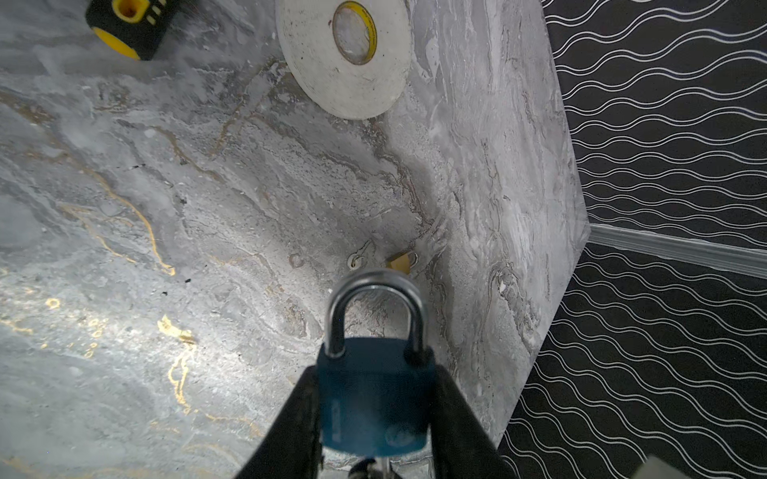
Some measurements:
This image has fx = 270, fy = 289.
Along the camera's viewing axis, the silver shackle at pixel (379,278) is 7.8 cm out.
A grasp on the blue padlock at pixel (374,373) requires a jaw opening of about 3.6 cm.
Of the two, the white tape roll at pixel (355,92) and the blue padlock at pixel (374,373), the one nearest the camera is the blue padlock.
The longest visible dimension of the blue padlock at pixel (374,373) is 5.4 cm.
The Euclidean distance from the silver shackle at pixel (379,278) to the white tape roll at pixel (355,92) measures 18.6 cm.
